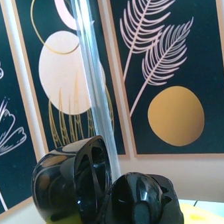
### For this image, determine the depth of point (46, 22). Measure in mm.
758 mm

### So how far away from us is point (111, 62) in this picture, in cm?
85.0 cm

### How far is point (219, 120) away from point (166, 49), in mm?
252 mm

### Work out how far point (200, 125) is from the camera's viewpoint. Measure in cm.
72.6 cm

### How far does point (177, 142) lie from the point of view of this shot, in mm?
775 mm

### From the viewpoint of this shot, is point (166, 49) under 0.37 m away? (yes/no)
No

